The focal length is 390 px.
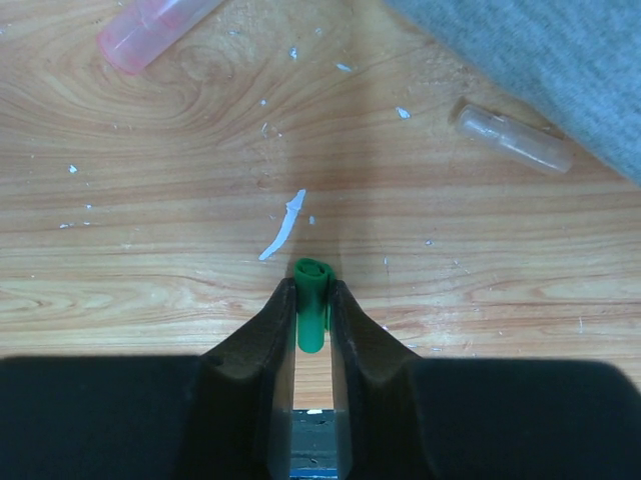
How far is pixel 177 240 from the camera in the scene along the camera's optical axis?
143mm

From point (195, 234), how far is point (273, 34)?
0.07 metres

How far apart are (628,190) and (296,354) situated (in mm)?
137

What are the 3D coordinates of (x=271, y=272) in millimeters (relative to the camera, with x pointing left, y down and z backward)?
(17, 13, -148)

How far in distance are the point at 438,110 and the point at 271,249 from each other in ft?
0.24

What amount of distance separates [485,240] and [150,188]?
11.6 cm

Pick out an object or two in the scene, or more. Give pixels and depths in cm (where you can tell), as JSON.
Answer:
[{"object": "clear cap", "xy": [511, 140]}, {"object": "pink cap", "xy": [155, 27], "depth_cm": 10.0}, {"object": "small green pen cap", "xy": [311, 280], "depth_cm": 13.6}]

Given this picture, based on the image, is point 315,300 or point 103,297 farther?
point 103,297

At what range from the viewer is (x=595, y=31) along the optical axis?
0.07 metres

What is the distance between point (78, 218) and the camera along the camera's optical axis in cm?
14.1

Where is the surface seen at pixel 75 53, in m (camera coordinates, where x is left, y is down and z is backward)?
(0.068, -0.052, -0.109)

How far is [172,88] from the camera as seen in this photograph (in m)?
0.11

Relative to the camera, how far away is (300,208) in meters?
0.13

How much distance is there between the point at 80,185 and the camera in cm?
13.3

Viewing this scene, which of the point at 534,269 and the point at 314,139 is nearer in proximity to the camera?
the point at 314,139

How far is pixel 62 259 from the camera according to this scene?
6.01 inches

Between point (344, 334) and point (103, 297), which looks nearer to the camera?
point (344, 334)

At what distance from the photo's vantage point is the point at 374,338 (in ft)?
0.30
